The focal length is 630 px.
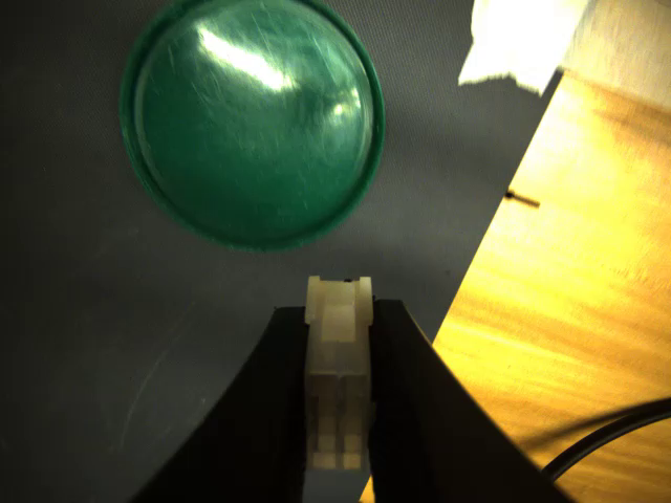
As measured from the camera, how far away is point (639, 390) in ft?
0.806

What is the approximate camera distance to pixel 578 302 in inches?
9.06

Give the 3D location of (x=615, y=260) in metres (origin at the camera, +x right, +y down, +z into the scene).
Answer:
(0.097, 0.003, 0.224)

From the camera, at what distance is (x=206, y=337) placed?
22.5 cm

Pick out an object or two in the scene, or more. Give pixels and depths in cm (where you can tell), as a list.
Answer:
- lid (252, 121): 19.1 cm
- white terminal (338, 388)

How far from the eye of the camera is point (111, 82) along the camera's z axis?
190mm

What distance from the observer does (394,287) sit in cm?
21.9

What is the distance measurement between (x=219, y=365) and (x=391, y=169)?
0.093 meters

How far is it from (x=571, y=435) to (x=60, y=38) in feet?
0.745

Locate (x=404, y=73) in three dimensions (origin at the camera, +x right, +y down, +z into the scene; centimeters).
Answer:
(2.0, -5.4, 19.3)

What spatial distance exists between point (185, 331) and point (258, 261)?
0.123 feet

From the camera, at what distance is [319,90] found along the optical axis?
0.616ft

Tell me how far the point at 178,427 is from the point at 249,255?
0.073 meters

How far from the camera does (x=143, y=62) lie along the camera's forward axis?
18.7 cm

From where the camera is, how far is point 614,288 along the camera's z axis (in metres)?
0.228
